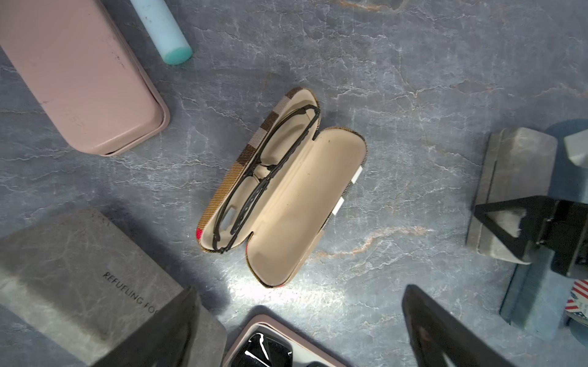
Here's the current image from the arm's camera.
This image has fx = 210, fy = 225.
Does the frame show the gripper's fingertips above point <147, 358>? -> yes
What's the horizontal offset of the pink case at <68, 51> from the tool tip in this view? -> left: 16.7 centimetres
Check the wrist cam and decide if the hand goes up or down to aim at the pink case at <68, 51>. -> up
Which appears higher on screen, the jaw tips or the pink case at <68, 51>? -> the pink case at <68, 51>
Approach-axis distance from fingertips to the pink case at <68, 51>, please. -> about 11.3 centimetres
